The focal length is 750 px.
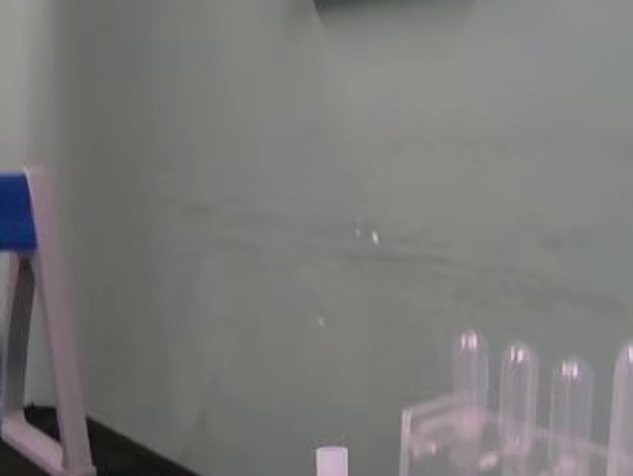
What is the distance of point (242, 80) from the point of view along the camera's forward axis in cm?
99.1

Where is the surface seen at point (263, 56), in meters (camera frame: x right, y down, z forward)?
(-0.068, -0.230, 0.957)

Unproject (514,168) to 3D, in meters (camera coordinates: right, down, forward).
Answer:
(0.188, -0.066, 0.727)

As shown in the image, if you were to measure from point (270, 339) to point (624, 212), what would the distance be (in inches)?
19.61

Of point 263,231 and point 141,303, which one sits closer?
point 263,231

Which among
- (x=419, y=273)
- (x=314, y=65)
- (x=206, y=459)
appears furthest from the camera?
(x=206, y=459)

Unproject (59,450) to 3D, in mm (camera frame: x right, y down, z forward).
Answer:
(-237, 196, 675)

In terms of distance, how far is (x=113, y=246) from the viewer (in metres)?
1.262

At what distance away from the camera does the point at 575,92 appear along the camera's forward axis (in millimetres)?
679

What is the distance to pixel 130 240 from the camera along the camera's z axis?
1.220 meters

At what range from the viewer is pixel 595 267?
2.227 feet

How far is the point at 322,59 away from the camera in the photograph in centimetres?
88.9

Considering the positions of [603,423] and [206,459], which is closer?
[603,423]

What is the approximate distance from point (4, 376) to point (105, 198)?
1.895 feet

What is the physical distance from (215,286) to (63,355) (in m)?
0.437

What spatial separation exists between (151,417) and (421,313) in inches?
23.94

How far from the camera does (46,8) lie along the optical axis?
1349mm

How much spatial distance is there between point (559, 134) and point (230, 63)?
478 millimetres

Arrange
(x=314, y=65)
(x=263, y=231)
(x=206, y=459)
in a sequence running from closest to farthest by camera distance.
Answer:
1. (x=314, y=65)
2. (x=263, y=231)
3. (x=206, y=459)

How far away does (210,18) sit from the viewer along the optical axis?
1024 mm

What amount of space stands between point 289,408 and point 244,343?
0.381ft

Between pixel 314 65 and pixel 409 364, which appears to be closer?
pixel 409 364

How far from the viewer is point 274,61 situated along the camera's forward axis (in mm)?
944
